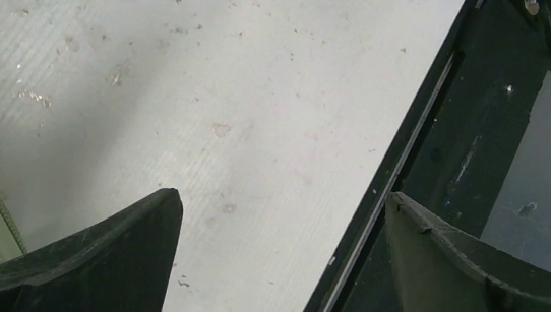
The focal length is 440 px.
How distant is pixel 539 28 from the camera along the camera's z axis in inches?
19.66

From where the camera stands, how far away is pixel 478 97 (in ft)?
1.506

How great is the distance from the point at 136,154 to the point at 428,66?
28.7 centimetres

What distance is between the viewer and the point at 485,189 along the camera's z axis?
1.555ft

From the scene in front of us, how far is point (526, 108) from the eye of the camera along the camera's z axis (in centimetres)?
49.9

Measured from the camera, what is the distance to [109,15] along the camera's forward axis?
0.949ft

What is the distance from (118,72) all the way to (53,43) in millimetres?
41

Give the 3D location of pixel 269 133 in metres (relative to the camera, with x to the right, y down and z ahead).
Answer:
(-0.004, -0.018, 0.349)

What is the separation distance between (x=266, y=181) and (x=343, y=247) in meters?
0.099

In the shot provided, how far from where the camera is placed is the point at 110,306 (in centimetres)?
9.8

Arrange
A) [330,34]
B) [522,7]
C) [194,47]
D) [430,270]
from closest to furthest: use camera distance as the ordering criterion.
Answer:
[430,270]
[194,47]
[330,34]
[522,7]

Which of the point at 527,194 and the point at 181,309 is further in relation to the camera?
the point at 527,194

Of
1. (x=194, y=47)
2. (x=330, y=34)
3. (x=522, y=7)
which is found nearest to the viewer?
(x=194, y=47)

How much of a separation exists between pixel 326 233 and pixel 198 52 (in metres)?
0.184

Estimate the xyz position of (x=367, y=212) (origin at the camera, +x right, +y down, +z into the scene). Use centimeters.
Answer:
(8.5, 5.2, 40.1)

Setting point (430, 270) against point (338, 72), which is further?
point (338, 72)

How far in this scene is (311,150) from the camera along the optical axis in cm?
36.8

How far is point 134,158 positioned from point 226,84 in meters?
0.084

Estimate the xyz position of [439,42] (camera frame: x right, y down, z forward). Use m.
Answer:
(0.164, -0.114, 0.429)

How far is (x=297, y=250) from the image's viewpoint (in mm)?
368

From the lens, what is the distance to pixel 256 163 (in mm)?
345

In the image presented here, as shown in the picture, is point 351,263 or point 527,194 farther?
point 527,194

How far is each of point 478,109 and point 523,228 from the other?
169 millimetres
